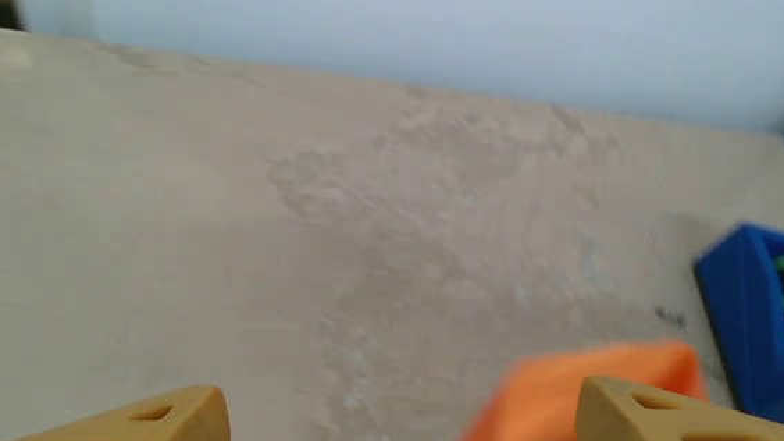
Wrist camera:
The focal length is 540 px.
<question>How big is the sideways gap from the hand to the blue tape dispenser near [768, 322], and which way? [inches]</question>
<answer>11.2 to the right</answer>
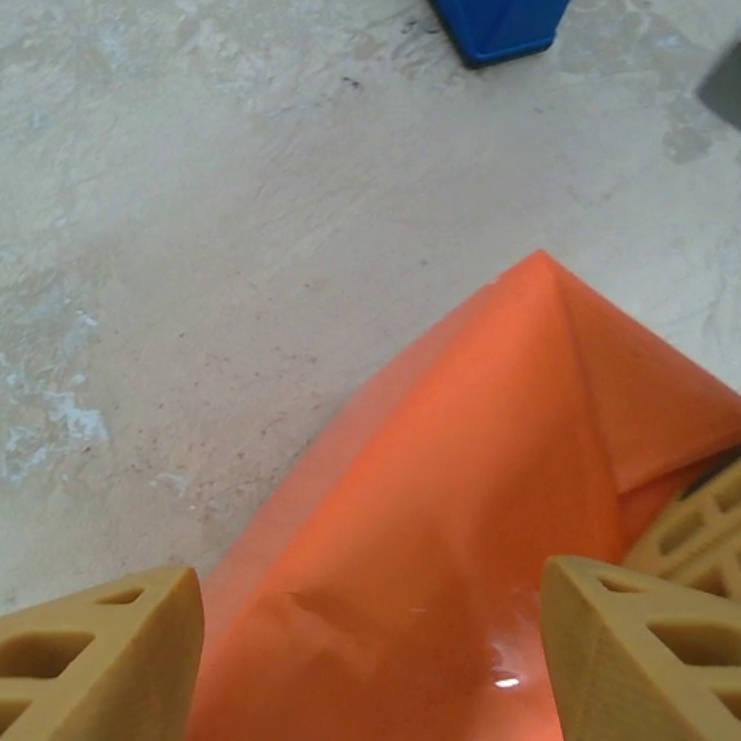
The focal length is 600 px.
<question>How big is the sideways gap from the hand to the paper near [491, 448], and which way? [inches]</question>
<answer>0.9 to the right</answer>
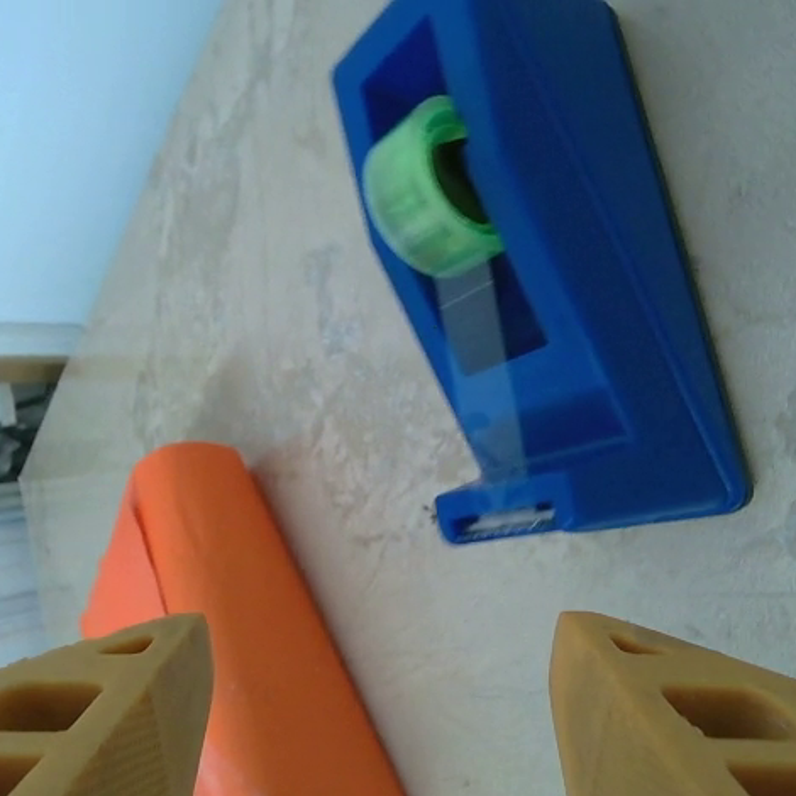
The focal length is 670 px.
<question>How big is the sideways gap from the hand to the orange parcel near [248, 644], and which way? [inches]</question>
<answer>2.4 to the left</answer>
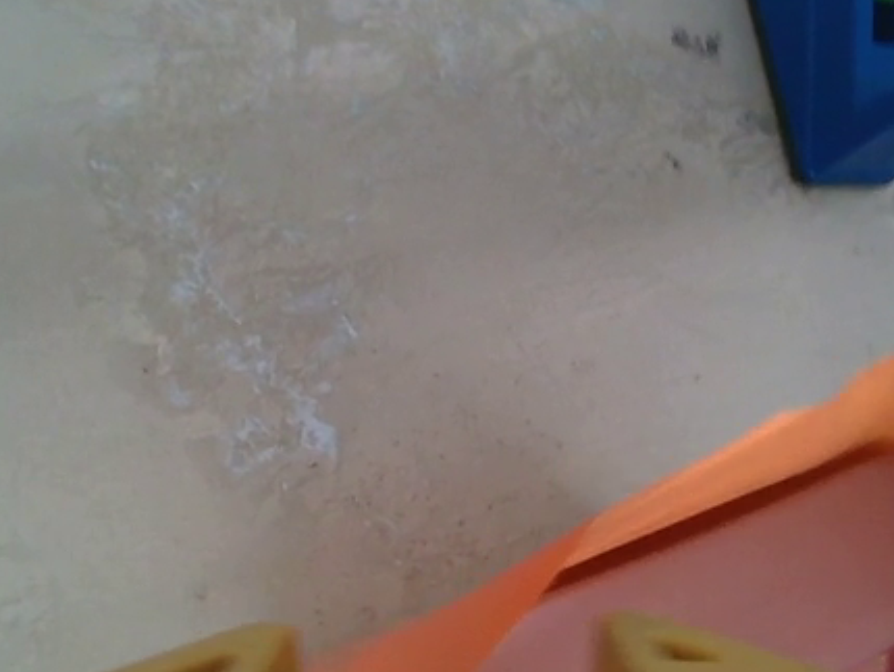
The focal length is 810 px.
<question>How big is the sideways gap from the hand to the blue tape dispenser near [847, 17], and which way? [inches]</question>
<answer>7.5 to the right</answer>
